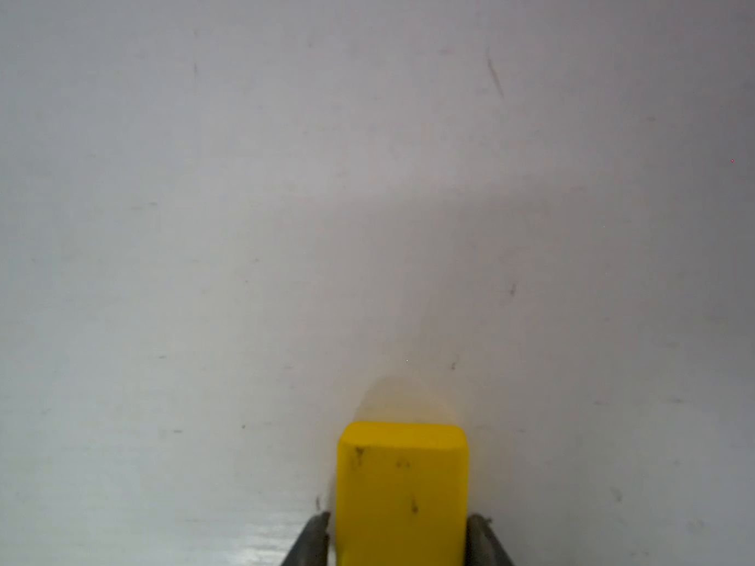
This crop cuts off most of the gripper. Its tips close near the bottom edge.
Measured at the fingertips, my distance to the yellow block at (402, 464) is 1.2 in.
